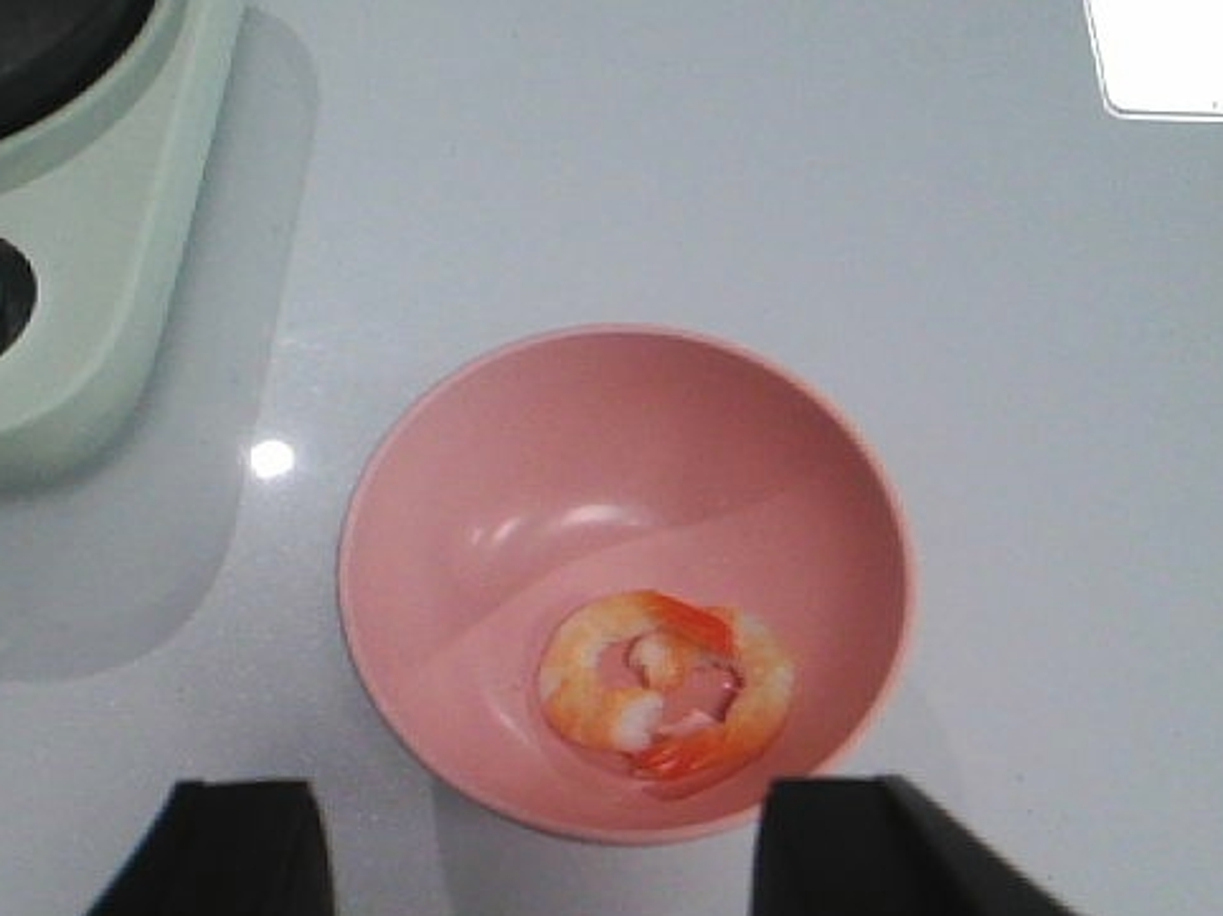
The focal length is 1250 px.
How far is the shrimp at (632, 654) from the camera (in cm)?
33.2
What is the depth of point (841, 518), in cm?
31.3
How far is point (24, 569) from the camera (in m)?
0.364
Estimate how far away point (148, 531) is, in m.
0.369
